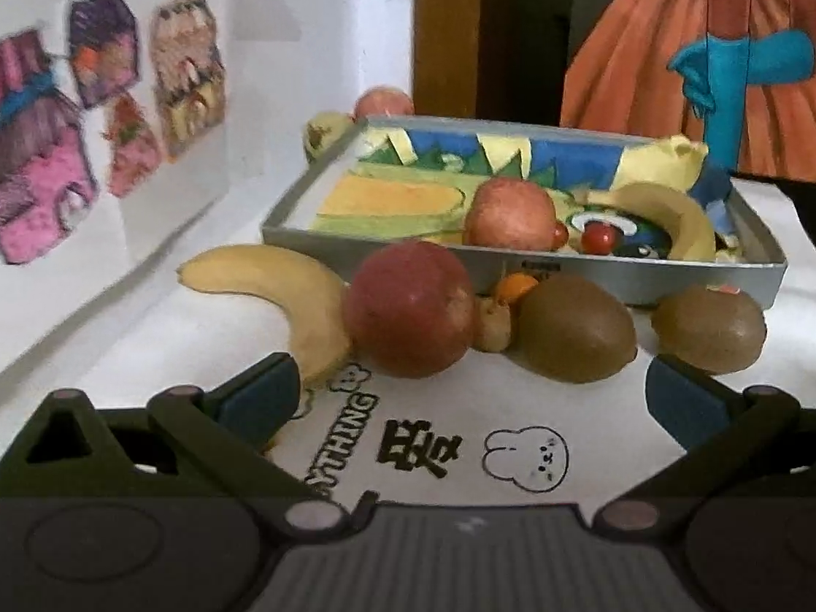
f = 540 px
(1) For a grab at the centre of this view, which way would the grab be too far relative to the banana, right or left?
Solution: right
(2) If something struck the banana on its right as seen in the photo, would the banana move toward the edge or the middle of the frame?
Solution: the edge
